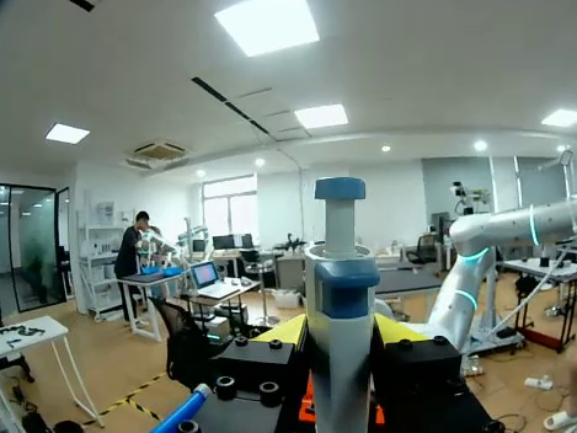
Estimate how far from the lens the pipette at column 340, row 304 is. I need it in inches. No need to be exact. 3
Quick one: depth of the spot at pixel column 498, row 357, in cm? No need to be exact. 144
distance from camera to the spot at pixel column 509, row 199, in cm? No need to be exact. 428
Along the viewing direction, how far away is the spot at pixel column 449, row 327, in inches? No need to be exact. 17
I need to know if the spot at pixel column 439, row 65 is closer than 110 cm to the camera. no
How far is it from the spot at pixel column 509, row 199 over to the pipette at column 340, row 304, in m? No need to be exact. 6.43
